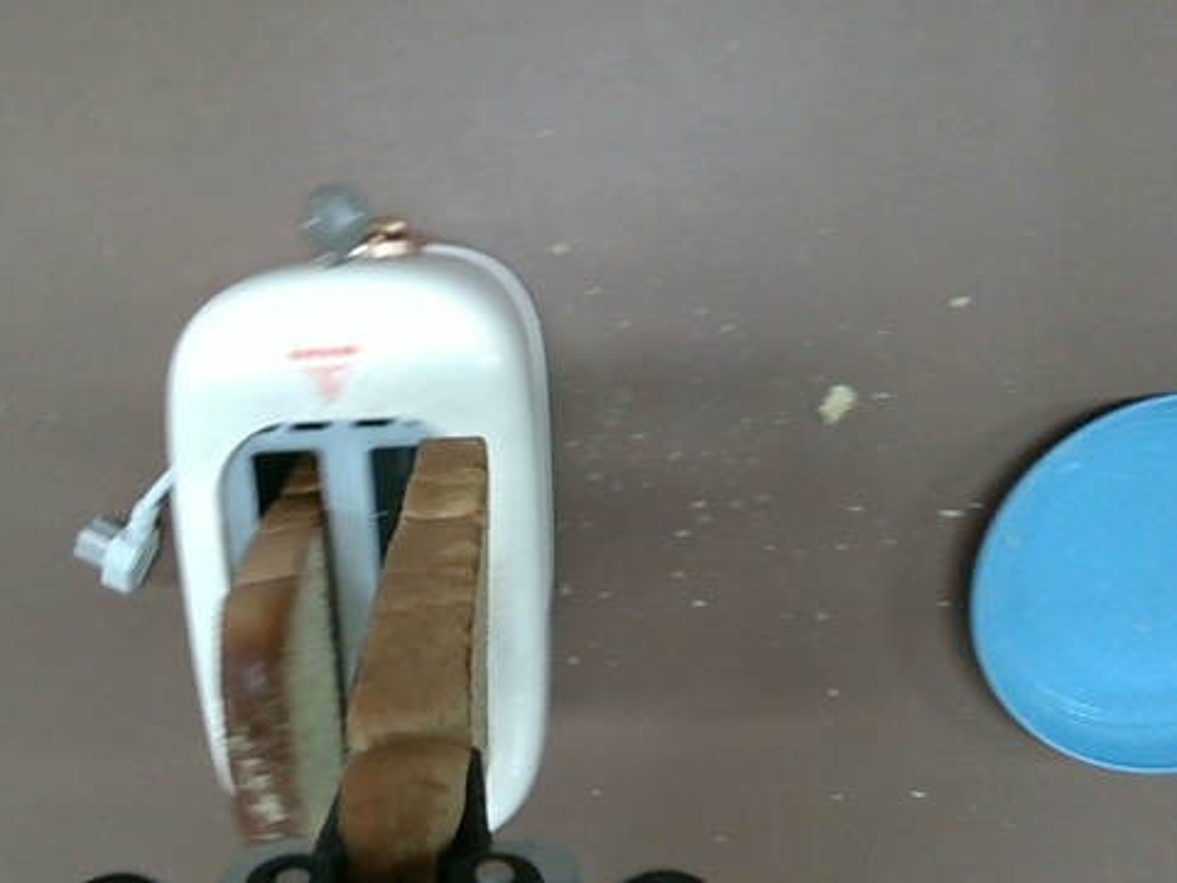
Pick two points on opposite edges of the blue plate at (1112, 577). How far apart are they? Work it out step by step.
Real span ≈ 18.3 cm
Edge pixels: (1110, 415), (1110, 766)
Apparent span = 766 - 415 = 351 px
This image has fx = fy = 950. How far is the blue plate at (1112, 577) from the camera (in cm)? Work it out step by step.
Depth = focal length × real span / apparent span = 950 × 18.3 / 351 = 49.5 cm
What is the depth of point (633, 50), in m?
0.438
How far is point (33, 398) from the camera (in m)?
0.489
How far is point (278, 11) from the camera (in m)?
0.441
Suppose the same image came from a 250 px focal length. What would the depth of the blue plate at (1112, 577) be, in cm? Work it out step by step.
Depth = focal length × real span / apparent span = 250 × 18.3 / 351 = 13.0 cm
